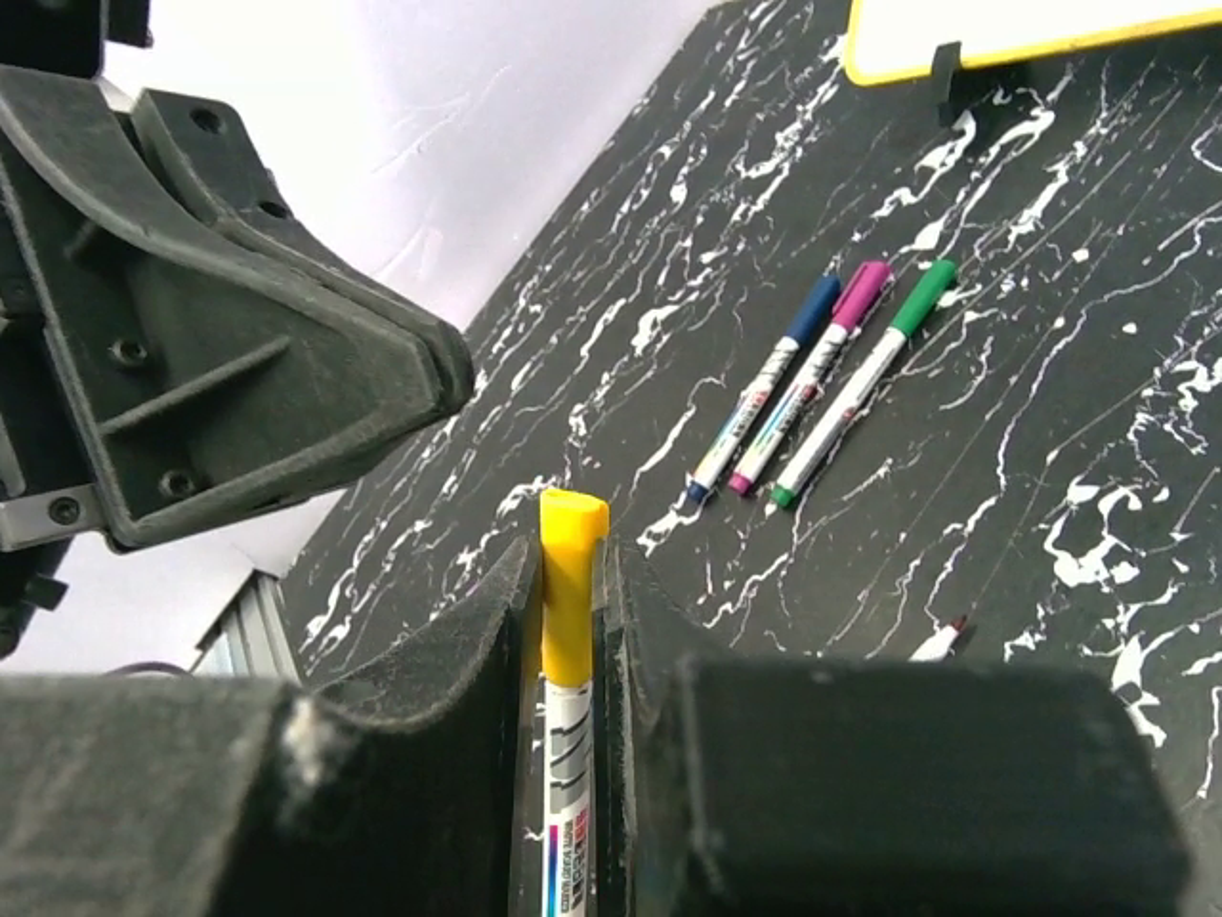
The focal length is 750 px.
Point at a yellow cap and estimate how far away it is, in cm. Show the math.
Position in the image: (575, 524)
Edges: (574, 493), (574, 686)
Size in the image = 686 - 493 = 193 px
True size ~ 3.9 cm
Distance from the camera = focal length * true size / size in the image = 750 * 3.9 / 193 = 15.2 cm
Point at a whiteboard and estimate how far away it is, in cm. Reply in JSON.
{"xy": [898, 37], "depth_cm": 42.3}
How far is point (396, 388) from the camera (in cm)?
12.6
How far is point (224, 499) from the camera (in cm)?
14.6
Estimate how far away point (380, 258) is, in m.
0.686
